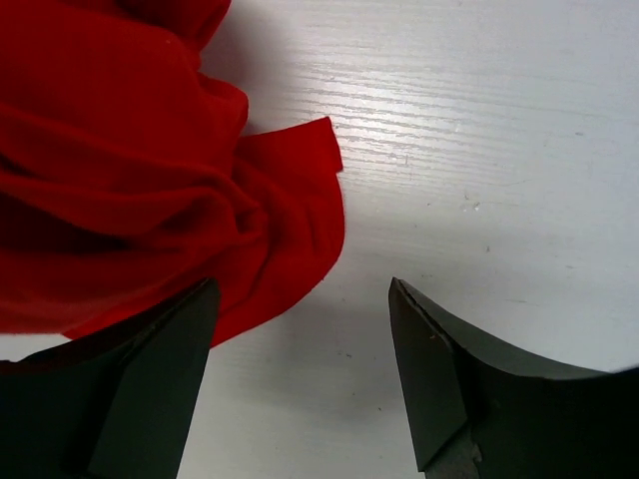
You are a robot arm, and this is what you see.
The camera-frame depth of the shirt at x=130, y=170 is 95 mm.
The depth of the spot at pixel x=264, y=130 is 195 mm.
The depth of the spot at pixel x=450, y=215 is 193 mm.
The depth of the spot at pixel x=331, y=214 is 197 mm.
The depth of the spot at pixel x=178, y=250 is 132 mm.
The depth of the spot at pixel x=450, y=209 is 192 mm.
